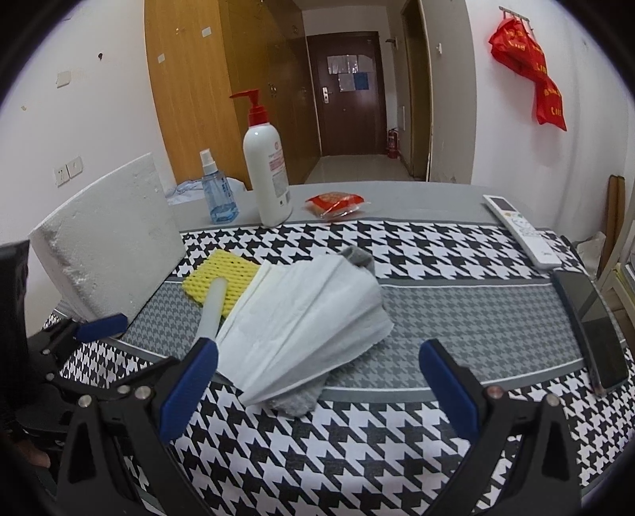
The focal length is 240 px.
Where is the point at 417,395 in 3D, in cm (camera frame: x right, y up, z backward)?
(6.9, -8.7, -14.2)

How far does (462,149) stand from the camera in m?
1.069

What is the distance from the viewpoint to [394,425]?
0.129 m

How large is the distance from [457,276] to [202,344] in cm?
23.6

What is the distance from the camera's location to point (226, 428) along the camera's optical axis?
0.450 ft

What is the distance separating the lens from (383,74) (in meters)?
2.529

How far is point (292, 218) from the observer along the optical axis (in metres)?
0.359

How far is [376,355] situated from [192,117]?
5.226 ft

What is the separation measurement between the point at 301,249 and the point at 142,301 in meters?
0.212

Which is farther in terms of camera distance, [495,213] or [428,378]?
[495,213]

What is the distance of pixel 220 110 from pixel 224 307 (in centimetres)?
137.7

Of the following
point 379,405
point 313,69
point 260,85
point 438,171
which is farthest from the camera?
point 313,69

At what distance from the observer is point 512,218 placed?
266 millimetres

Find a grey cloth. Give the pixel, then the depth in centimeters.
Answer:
[296, 401], 13.8 centimeters

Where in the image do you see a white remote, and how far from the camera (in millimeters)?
(520, 230), 241 millimeters

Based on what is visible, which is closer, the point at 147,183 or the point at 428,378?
the point at 428,378

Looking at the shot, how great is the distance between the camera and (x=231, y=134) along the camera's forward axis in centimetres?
118.9

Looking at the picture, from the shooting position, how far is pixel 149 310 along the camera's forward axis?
239 mm

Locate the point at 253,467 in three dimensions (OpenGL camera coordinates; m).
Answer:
(-0.042, -0.127, -0.115)
